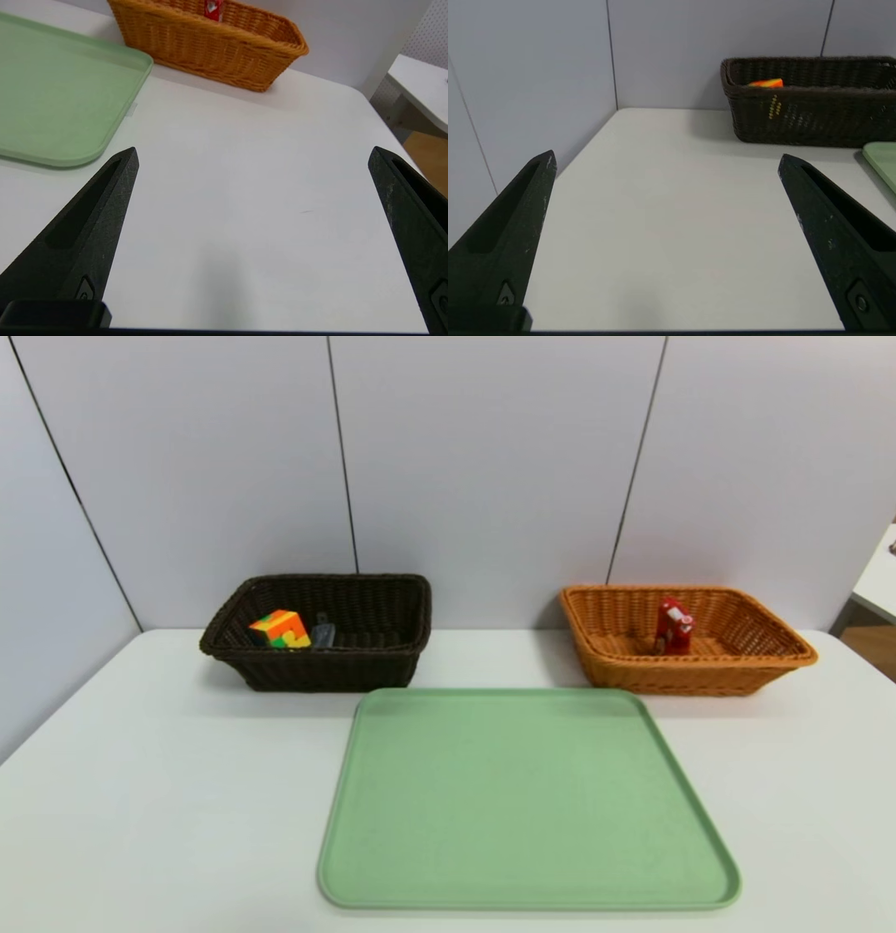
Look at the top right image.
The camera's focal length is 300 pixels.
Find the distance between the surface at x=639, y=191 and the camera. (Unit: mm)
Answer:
387
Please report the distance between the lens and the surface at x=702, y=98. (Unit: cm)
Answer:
65.0
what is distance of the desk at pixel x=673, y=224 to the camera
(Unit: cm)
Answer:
33.1
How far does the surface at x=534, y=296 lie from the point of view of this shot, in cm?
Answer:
24.7
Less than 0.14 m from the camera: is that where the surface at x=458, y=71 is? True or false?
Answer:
False
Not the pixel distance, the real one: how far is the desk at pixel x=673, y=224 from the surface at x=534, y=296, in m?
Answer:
0.153
